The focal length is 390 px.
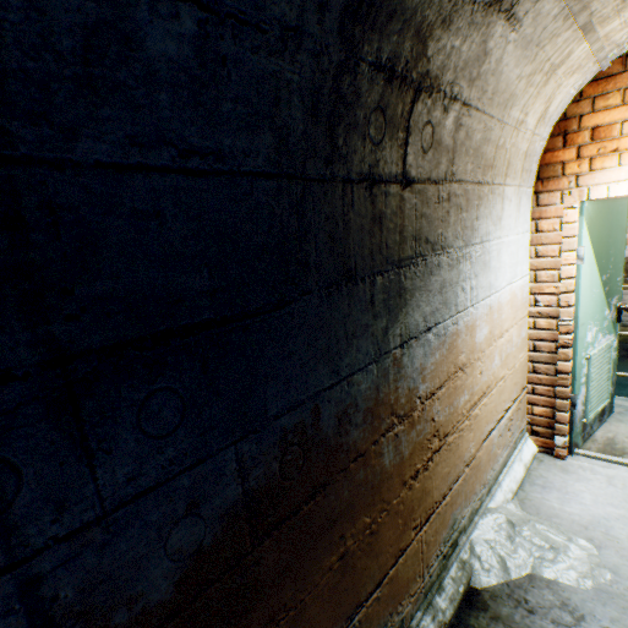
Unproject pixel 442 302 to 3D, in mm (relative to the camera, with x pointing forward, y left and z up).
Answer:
(1989, -643, 49)

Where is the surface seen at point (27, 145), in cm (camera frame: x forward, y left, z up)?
(64, 47, 27)

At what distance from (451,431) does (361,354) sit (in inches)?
41.3

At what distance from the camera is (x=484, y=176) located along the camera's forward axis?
227 cm

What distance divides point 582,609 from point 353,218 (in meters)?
2.41

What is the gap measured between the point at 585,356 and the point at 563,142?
1722mm

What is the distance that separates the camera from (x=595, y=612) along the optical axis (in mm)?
2028

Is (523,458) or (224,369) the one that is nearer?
(224,369)

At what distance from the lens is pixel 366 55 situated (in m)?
1.21

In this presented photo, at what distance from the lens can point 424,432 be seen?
6.24 ft

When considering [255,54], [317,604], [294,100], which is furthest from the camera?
[317,604]

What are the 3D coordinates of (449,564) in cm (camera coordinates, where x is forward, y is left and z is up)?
(221, -79, -146)

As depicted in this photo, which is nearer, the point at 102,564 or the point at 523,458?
the point at 102,564

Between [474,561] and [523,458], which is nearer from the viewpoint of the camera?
[474,561]

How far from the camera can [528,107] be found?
241 cm

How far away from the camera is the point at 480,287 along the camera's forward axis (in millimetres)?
2400

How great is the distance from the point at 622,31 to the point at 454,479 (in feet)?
8.93

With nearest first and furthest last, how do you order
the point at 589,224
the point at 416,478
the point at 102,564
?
the point at 102,564
the point at 416,478
the point at 589,224

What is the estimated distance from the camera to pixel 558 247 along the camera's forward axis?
122 inches

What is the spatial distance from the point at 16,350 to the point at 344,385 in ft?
3.19

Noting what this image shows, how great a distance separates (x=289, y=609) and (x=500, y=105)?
244 cm

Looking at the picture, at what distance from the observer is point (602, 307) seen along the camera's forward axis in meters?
3.51

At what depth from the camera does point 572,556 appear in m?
2.34
